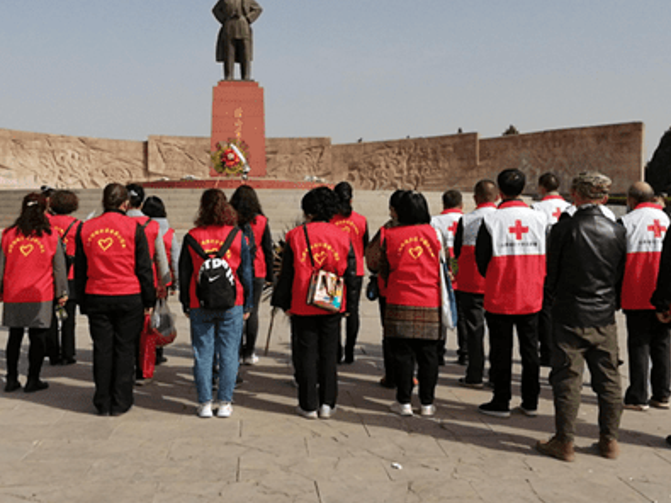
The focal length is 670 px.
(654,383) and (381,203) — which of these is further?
(381,203)

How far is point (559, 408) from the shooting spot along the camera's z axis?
3593 millimetres

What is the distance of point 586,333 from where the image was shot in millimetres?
3605

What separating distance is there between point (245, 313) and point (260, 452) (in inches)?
50.6

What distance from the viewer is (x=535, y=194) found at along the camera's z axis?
86.6 ft

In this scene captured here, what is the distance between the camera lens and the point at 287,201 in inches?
593

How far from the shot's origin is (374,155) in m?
30.2

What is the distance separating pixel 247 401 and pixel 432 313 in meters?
1.41

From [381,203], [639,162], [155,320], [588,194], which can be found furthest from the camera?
[639,162]

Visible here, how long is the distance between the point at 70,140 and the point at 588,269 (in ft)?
93.8

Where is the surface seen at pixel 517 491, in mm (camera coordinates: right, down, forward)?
(809, 1073, 3118)

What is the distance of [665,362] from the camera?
15.3ft

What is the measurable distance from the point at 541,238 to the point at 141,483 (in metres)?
2.78

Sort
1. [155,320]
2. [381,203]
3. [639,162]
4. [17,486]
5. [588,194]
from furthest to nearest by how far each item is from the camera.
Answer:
[639,162] > [381,203] > [155,320] > [588,194] > [17,486]

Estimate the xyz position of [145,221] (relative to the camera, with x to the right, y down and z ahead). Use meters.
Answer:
(-1.31, -0.20, 4.53)

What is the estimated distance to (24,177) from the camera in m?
27.1

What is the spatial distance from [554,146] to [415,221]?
2252cm

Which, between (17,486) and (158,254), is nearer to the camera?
(17,486)

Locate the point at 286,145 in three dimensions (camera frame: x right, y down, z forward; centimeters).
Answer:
(-234, -503, 3147)

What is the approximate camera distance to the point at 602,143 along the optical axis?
928 inches

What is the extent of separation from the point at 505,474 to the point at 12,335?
3.40 meters

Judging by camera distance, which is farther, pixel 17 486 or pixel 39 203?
pixel 39 203

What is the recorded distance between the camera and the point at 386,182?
3006 cm
